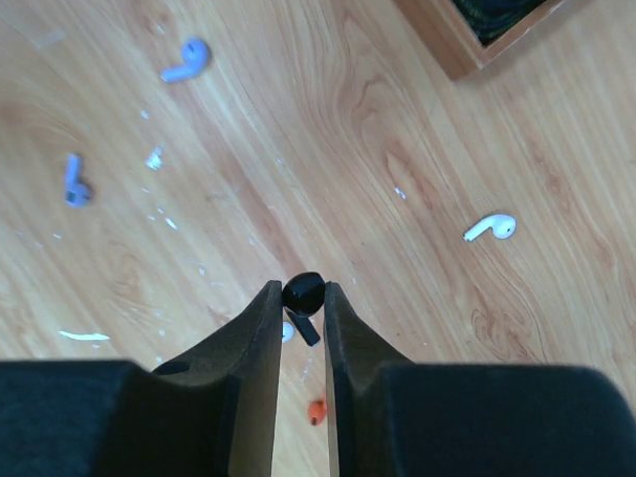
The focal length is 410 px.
<question>What's the depth of the surface at (238, 109) in this frame?</question>
<answer>About 10.0 in</answer>
<question>Please report the distance between the lens and the surface at (221, 155).</question>
<answer>About 10.3 in</answer>
<question>Say the depth of the surface at (312, 130).</question>
<answer>About 10.1 in</answer>
<question>From this vantage point, how far off is the surface at (225, 118)?</question>
<answer>About 10.1 in</answer>
